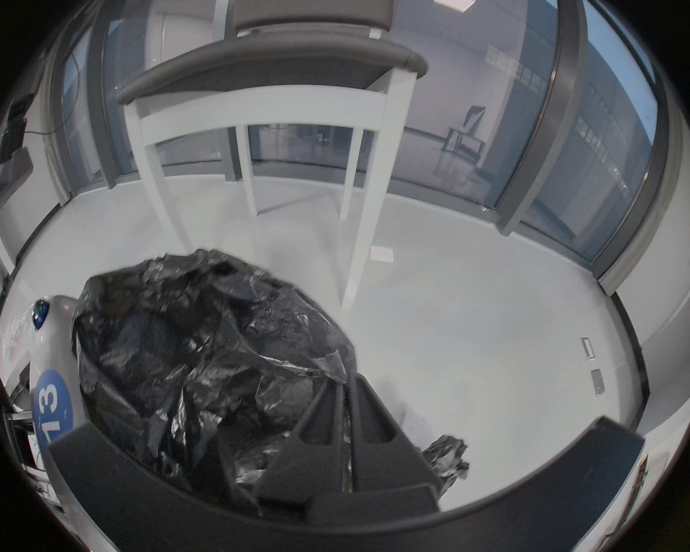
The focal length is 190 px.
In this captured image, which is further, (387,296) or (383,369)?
(387,296)

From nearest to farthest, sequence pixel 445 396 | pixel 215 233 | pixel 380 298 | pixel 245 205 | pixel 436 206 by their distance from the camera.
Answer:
pixel 445 396, pixel 380 298, pixel 215 233, pixel 245 205, pixel 436 206

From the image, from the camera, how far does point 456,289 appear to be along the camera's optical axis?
0.517 meters

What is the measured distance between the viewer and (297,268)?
495 mm

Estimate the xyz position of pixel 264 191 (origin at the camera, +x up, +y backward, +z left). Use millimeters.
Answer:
(380, -760, 359)

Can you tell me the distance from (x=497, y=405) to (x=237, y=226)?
0.907 meters

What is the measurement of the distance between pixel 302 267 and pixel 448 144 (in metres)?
0.882

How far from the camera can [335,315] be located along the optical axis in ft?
1.397

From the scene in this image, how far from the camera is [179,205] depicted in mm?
649

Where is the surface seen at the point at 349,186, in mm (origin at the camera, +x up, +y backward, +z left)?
(293, -574, -18)

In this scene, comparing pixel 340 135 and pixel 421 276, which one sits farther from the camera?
pixel 340 135

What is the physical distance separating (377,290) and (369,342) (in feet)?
0.473

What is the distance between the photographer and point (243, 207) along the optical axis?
662 mm

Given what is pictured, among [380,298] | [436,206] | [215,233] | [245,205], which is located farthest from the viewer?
[436,206]

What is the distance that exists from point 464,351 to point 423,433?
0.218m

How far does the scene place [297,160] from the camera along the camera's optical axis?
0.871 meters

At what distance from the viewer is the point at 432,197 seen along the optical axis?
2.781 feet

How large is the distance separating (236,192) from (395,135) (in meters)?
0.827

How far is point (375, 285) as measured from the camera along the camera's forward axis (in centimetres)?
49.0

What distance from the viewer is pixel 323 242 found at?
0.576 meters

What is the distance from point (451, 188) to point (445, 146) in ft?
0.742

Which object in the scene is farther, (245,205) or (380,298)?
(245,205)

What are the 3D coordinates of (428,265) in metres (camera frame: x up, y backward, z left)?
(0.033, -0.568, -0.272)
